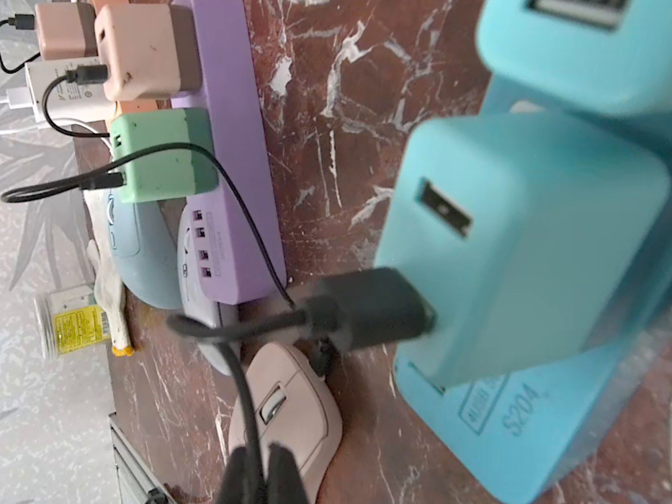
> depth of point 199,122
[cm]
approx. 23.3 cm
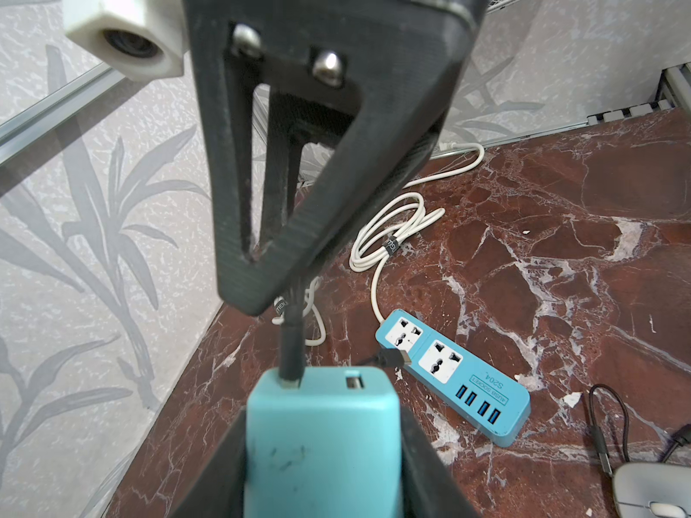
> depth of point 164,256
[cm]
approx. 53.5 cm
